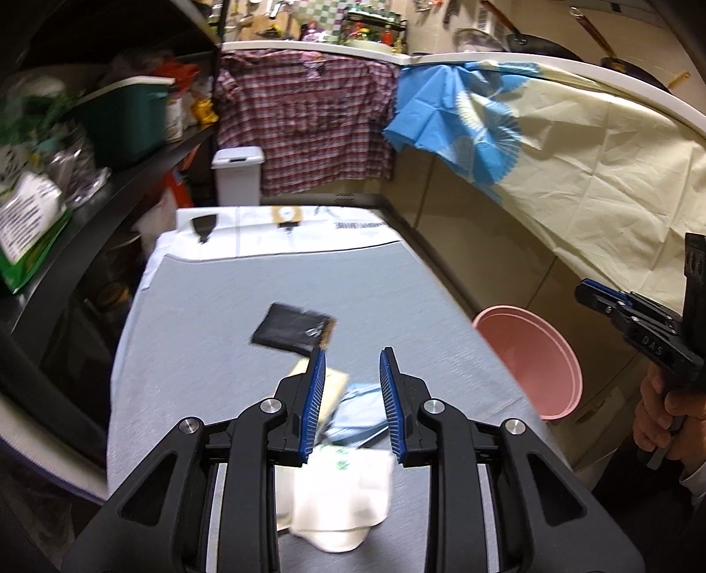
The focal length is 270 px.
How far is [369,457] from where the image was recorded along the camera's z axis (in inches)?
7.85

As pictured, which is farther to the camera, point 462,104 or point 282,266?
point 462,104

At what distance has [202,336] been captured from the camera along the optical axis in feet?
0.93

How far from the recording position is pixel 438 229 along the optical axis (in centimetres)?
94.2

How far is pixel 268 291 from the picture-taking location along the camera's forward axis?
0.36m

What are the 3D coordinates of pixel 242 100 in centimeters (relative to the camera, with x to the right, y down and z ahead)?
(-45.2, -75.8, 84.4)

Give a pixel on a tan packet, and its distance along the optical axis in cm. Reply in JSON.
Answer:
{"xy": [333, 386], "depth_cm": 23.9}

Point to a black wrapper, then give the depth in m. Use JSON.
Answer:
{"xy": [291, 329], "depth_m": 0.316}

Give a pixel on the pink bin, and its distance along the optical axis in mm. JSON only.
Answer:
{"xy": [530, 353], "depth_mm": 479}

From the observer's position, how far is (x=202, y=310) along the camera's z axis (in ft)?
1.03

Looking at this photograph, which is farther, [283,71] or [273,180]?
[273,180]

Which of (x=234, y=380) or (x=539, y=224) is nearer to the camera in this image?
(x=234, y=380)

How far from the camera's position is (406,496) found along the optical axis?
0.18 metres

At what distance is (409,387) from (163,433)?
0.779 ft

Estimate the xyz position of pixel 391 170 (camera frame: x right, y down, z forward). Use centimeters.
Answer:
(17.9, -55.5, 119.8)

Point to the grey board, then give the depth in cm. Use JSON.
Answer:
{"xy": [221, 309], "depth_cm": 32.3}

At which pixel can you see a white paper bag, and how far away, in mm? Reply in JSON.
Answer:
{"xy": [340, 498], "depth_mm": 173}

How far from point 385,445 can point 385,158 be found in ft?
3.98

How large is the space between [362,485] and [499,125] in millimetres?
752

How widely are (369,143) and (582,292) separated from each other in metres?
1.18

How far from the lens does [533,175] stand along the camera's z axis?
47.0cm

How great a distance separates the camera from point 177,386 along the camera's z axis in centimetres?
22.2
